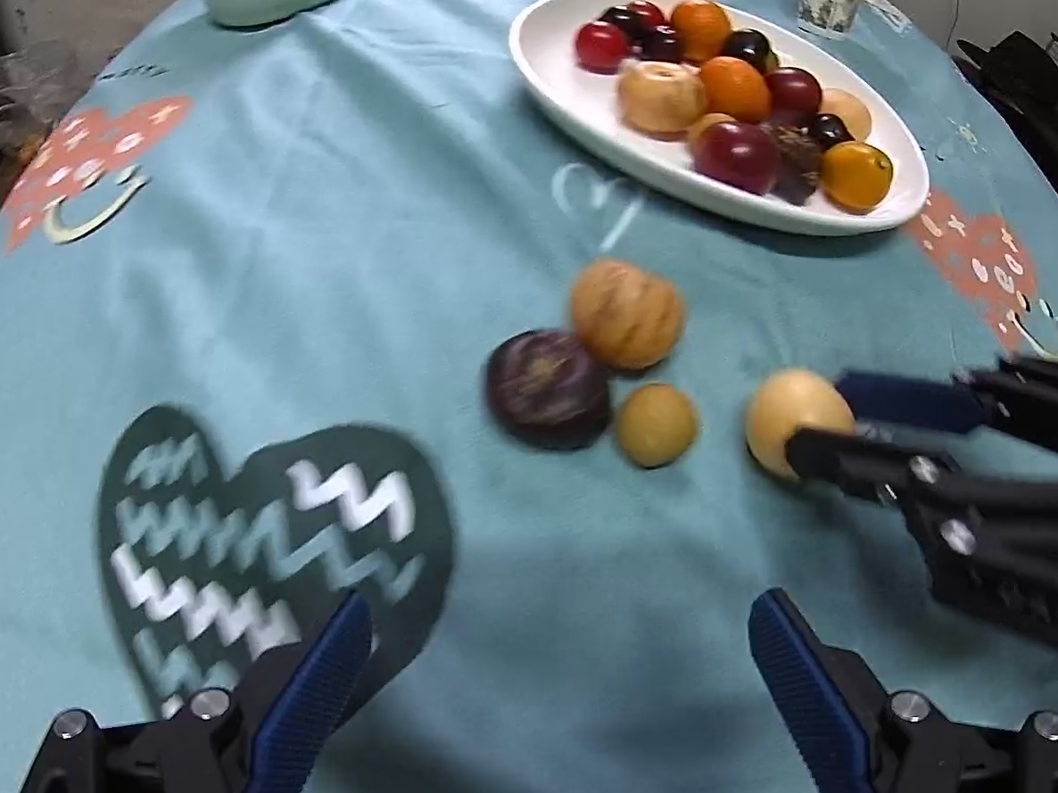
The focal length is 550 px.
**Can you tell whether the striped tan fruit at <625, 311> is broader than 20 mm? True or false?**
True.

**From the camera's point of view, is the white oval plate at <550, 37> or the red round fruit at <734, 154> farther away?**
It would be the white oval plate.

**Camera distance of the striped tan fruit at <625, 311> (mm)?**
Somewhere near 172 mm.

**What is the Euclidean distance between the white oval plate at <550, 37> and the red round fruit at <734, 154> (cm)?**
Estimated: 15.4 cm.

